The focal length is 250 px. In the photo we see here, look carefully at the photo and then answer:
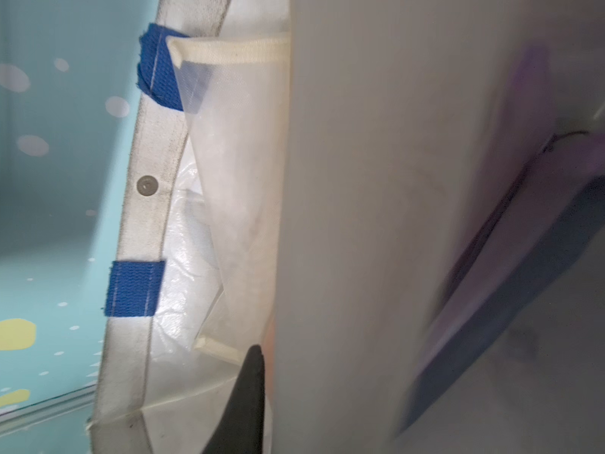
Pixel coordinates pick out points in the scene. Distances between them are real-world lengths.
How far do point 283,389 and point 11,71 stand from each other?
0.939 ft

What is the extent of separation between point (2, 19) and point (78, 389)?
819 mm

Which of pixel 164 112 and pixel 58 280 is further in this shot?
pixel 58 280

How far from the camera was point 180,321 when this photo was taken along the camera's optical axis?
0.192m

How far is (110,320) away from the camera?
16.9 cm

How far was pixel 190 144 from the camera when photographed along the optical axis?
159mm

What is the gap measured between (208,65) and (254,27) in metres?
0.030

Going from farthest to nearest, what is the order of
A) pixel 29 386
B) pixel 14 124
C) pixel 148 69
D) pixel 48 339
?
pixel 29 386 → pixel 48 339 → pixel 14 124 → pixel 148 69

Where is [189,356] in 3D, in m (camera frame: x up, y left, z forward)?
(-0.097, 0.091, 0.196)

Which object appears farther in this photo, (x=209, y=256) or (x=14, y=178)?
(x=14, y=178)

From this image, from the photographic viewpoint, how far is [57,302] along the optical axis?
364mm

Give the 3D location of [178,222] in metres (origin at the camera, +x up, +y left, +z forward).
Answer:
(0.004, 0.093, 0.181)

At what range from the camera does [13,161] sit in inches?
8.19

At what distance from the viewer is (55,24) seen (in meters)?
0.165

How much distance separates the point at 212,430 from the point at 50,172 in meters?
0.276

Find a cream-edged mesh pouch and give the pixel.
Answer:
(242, 188)

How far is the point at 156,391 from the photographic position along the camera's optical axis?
179 millimetres

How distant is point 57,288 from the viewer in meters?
0.345
